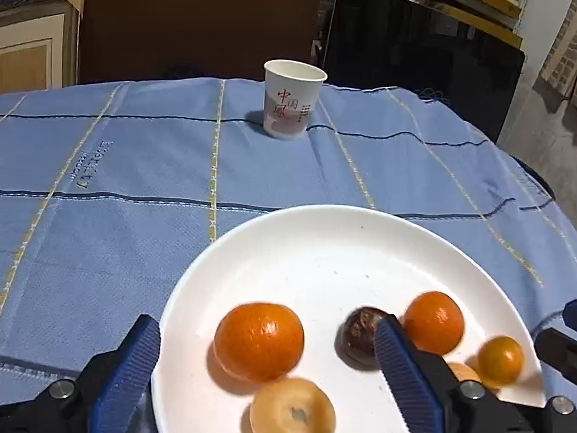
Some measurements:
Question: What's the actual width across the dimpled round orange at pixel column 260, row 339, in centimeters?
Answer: 4.4 cm

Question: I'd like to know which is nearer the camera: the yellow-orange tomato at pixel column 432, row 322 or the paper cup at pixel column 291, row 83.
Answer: the yellow-orange tomato

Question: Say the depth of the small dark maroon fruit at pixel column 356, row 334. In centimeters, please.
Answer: 19.4 cm

